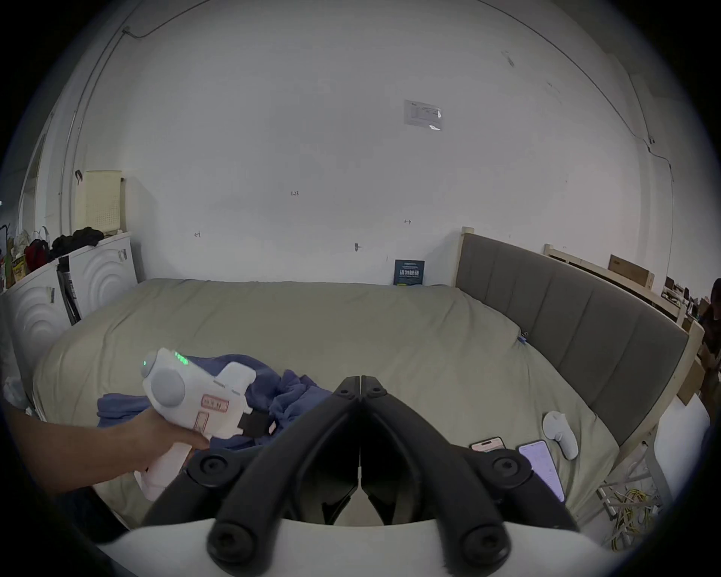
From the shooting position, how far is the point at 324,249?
3.729 feet

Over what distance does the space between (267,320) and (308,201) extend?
67.1cm

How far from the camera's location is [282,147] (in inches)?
36.38

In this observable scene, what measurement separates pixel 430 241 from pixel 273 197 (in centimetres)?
90.4

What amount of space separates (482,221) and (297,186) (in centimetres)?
108.6

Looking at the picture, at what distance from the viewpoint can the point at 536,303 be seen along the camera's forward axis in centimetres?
54.5

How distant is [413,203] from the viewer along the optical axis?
42.68 inches

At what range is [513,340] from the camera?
558 mm

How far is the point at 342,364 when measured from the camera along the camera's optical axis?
0.518 metres

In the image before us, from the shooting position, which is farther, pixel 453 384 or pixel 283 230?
pixel 283 230

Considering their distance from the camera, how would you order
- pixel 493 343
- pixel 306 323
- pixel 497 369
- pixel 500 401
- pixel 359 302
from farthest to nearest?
1. pixel 359 302
2. pixel 306 323
3. pixel 493 343
4. pixel 497 369
5. pixel 500 401

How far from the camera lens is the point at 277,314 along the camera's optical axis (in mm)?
746

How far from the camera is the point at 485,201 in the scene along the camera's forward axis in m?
1.086

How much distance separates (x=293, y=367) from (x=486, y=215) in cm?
130.3

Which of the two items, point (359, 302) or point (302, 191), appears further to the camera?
point (302, 191)

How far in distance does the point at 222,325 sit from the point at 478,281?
1.077m

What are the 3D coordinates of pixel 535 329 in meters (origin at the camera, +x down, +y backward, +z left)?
(0.133, -0.537, -0.572)

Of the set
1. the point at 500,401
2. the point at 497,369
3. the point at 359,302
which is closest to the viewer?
the point at 500,401

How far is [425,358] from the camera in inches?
21.39

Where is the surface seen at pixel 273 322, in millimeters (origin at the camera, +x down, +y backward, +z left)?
(115, -693, 300)

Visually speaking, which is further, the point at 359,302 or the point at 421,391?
the point at 359,302

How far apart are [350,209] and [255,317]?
2.351ft

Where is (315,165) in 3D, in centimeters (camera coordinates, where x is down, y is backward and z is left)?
(-64.0, -97.9, 23.4)
